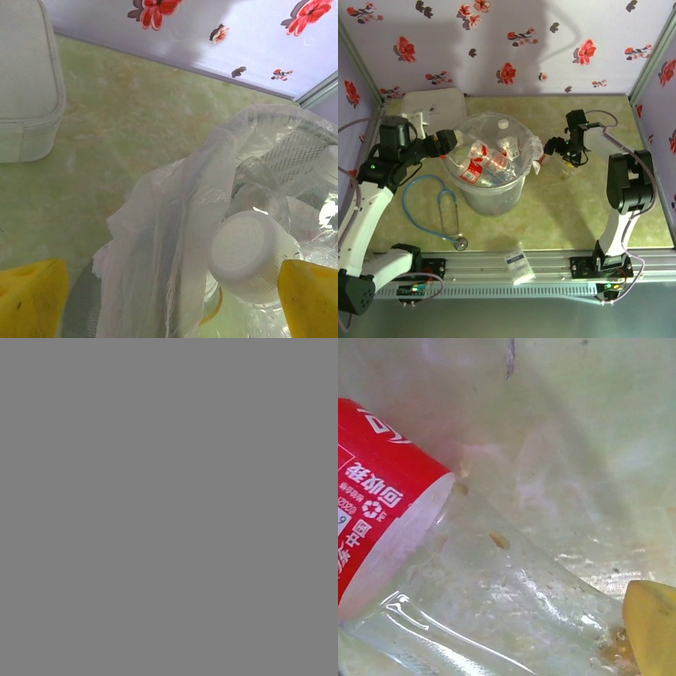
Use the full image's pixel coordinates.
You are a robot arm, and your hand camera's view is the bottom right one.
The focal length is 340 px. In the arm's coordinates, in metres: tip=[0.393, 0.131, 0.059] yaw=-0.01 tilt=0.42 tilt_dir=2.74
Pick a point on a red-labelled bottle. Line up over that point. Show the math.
Red-labelled bottle: pixel (342, 496)
Going straight down, the gripper lands at: (521, 531)
Error right in the picture ≈ -0.045 m
Error up in the picture ≈ 0.026 m
Picture right, in the arm's axes = (cos(yaw), sin(yaw)) = (cos(-0.01), sin(-0.01)) = (1.000, -0.010)
Picture up, in the arm's axes = (-sin(yaw), cos(yaw)) = (0.010, 1.000)
Move = error right * picture right + error up * picture up = -0.045 * (1.000, -0.010) + 0.026 * (0.010, 1.000) = (-0.045, 0.026) m
New position = tip + move = (0.393, 0.131) + (-0.045, 0.026) = (0.348, 0.157) m
Length of the move = sqrt((-0.045)^2 + 0.026^2) = 0.052 m
Already lined up (within 0.02 m)? 0.052 >= 0.02, so no
